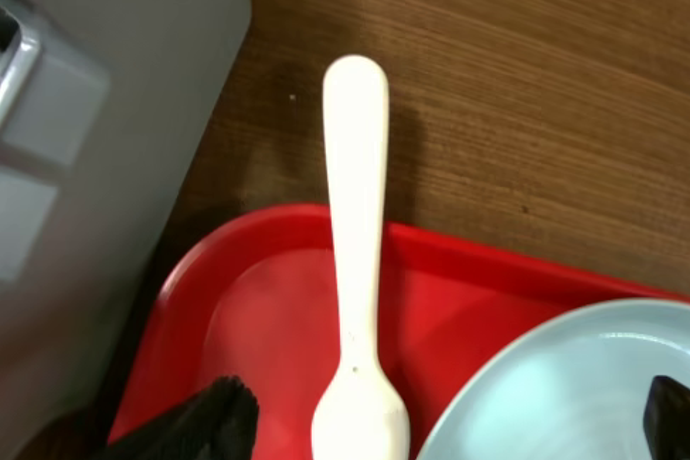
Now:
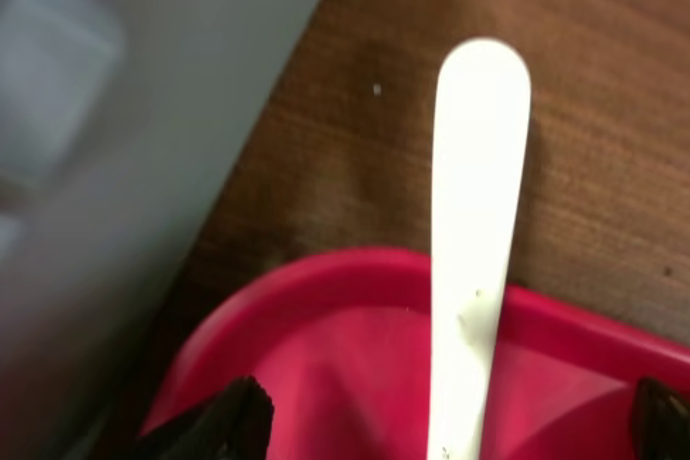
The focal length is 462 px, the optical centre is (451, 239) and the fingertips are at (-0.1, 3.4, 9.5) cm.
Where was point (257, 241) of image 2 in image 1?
[215, 213]
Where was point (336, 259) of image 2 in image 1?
[266, 214]
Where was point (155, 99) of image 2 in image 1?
[132, 118]
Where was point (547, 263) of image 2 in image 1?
[431, 211]
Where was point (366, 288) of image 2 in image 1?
[291, 235]
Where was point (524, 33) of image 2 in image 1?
[400, 45]
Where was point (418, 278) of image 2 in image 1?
[326, 223]
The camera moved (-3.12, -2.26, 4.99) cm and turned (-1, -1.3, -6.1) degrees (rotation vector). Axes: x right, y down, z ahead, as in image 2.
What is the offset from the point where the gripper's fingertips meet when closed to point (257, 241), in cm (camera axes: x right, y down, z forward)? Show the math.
In image 1: (215, 213)
Lens distortion: small
Without the rotation = (215, 213) rotated by (1, 1.3, 6.1) degrees = (232, 181)
Shift in y = 181 - 241 = -60 px
Pixels from centre = 181 - 239 = -58 px
Depth = (focal length · move down - pixels from centre · move ahead) / shift = (462 · (-2.26) - (-58) · 4.99) / (-60) = (-1044.12 - (-289.42)) / (-60) = -754.7 / (-60) = 12.6 cm
Right of the camera = (x - centre x) · depth / focal length = (257 - 451) · 12.6 / 462 = -5.3 cm
Down from the camera = (y - centre y) · depth / focal length = (241 - 239) · 12.6 / 462 = 0.1 cm
Offset = (right, down, depth) - fingertips = (-5.3, 0.1, 12.6) - (-0.1, 3.4, 9.5) = (-5.2, -3.3, 3.1) cm
Would the fingertips close on that exact spot? no
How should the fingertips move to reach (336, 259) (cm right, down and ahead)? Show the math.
In image 1: (266, 214)
Lens distortion: small
Without the rotation = (266, 214) rotated by (1, 1.3, 6.1) degrees = (282, 187)
Shift in y = 187 - 259 = -72 px
Pixels from centre = 187 - 239 = -52 px
Depth = (focal length · move down - pixels from centre · move ahead) / shift = (462 · (-2.26) - (-52) · 4.99) / (-72) = (-1044.12 - (-259.48)) / (-72) = -784.64 / (-72) = 10.9 cm
Right of the camera = (x - centre x) · depth / focal length = (336 - 451) · 10.9 / 462 = -2.7 cm
Down from the camera = (y - centre y) · depth / focal length = (259 - 239) · 10.9 / 462 = 0.5 cm
Offset = (right, down, depth) - fingertips = (-2.7, 0.5, 10.9) - (-0.1, 3.4, 9.5) = (-2.6, -2.9, 1.4) cm
Would the fingertips close on that exact spot? no
